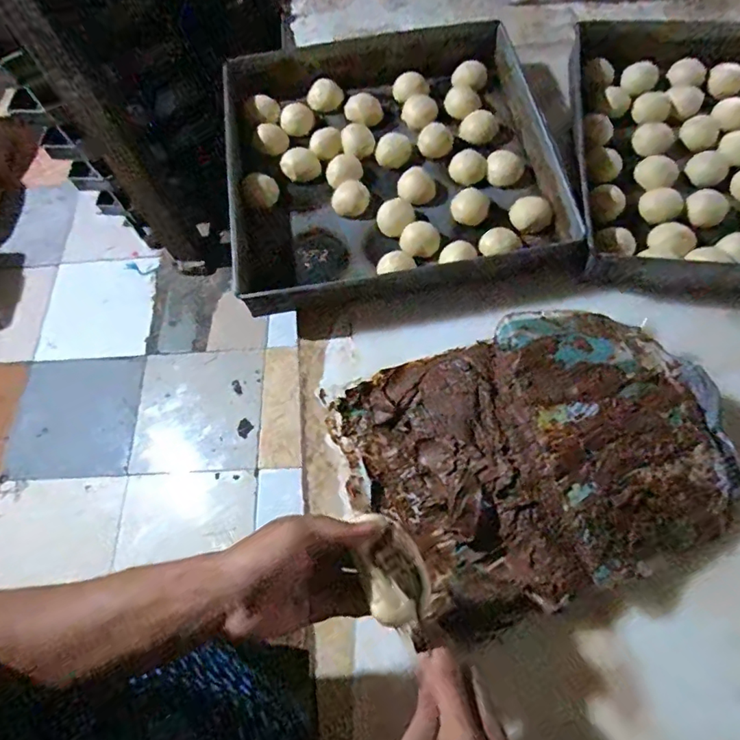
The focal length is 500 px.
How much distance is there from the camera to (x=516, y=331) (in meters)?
0.527

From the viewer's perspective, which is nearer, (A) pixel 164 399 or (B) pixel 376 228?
(B) pixel 376 228

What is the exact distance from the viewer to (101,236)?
2.080 meters

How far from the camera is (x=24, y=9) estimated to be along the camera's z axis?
4.454 ft

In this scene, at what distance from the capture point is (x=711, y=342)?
0.573m

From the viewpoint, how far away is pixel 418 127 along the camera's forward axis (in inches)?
29.81

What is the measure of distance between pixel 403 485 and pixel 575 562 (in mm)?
179

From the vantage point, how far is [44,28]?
1390 mm

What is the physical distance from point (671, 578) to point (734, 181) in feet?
1.727

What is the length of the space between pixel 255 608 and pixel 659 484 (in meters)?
0.373

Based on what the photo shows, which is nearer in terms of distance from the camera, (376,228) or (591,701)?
(591,701)

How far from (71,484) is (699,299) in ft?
5.770

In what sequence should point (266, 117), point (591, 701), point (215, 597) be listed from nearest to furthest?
1. point (215, 597)
2. point (591, 701)
3. point (266, 117)

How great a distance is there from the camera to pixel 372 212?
70.1 centimetres

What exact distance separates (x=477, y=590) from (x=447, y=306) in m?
0.339

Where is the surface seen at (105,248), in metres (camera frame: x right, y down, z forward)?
(-1.111, -0.511, 2.090)

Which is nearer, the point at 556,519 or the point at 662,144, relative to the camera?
the point at 556,519

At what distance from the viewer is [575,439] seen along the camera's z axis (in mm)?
478

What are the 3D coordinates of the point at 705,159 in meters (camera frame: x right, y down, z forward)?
(0.455, -0.286, 0.675)

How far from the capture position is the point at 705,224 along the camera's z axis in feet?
2.100

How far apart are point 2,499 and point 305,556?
1.695 metres

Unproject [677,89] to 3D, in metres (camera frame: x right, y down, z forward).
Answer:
(0.450, -0.410, 0.726)

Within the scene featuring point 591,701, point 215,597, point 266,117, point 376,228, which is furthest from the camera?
point 266,117
